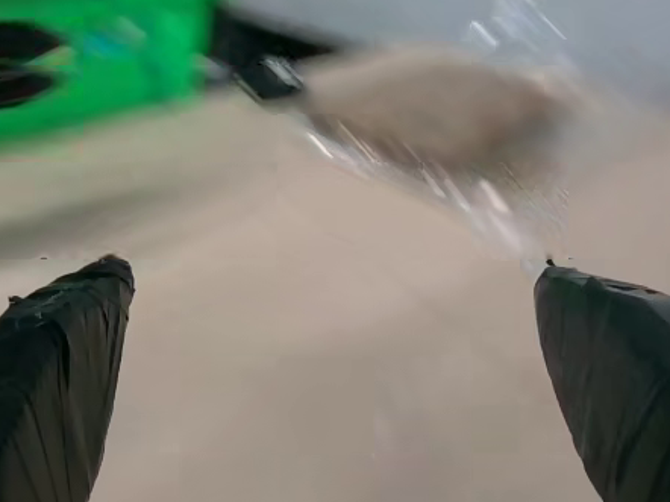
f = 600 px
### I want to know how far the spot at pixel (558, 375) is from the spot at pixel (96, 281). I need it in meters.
0.073 m.

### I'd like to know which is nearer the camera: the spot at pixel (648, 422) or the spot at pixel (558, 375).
The spot at pixel (648, 422).

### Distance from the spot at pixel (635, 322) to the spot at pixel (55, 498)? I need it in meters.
0.072 m.

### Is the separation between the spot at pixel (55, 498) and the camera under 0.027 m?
No.

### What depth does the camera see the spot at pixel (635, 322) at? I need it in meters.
0.078 m.

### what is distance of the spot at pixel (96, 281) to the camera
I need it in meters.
0.088 m.

